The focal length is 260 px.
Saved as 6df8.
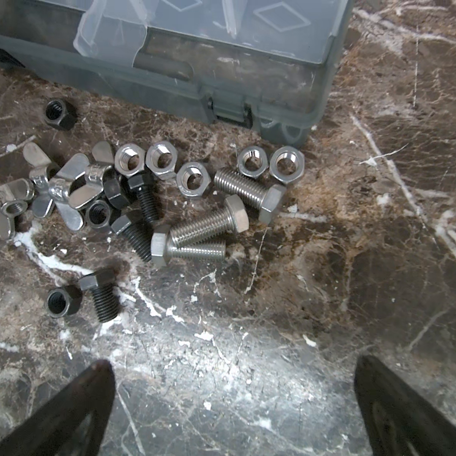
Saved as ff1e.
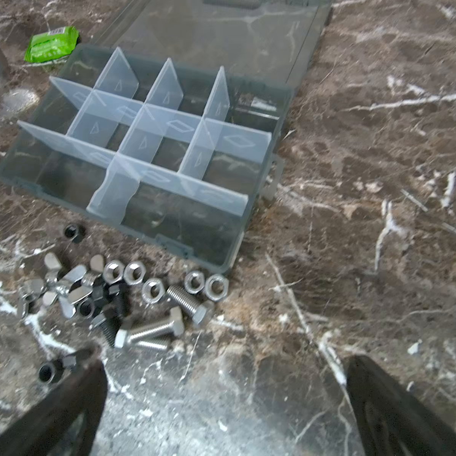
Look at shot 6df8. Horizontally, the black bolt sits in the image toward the left.
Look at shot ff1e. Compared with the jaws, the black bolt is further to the left in the image.
